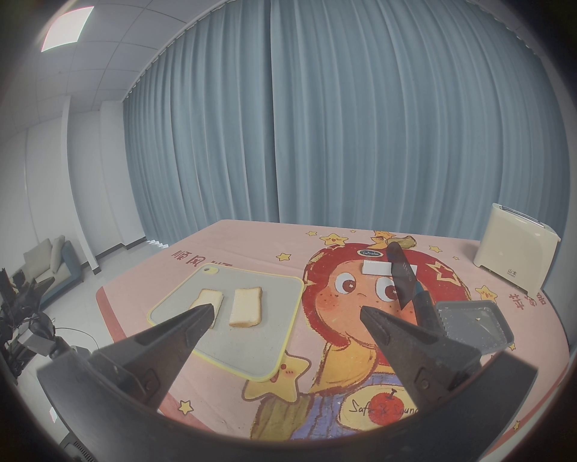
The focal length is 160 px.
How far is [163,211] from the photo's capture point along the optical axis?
72.49 inches

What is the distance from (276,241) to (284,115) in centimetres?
87.0

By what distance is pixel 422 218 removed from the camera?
2.622 ft

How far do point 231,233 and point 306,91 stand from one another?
92.9cm

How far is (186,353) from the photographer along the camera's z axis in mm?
60

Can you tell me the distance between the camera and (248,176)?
44.69 inches

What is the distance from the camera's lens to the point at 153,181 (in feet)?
5.55

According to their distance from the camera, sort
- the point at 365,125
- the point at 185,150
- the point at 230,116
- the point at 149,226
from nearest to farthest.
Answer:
the point at 365,125 < the point at 230,116 < the point at 185,150 < the point at 149,226

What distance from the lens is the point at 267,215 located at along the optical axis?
1178mm

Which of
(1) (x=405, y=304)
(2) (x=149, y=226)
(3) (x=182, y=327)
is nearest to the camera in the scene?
(3) (x=182, y=327)

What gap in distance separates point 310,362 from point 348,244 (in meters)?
0.32

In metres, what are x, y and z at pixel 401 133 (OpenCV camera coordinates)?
(0.637, -0.554, 0.668)

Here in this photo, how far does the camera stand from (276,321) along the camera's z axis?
0.21m

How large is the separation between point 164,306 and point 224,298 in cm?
12.2

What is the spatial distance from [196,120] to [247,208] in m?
0.99

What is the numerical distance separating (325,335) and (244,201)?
1.22 m

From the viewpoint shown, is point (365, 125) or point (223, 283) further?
point (365, 125)

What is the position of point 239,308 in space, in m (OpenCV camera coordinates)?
(-0.079, 0.123, 0.229)

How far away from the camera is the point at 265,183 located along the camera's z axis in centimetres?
107.8

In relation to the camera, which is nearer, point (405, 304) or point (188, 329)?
point (188, 329)

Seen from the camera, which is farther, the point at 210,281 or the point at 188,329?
the point at 210,281

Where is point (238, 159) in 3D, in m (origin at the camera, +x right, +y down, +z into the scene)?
(-0.393, -0.565, 1.133)

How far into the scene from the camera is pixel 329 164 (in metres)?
0.93
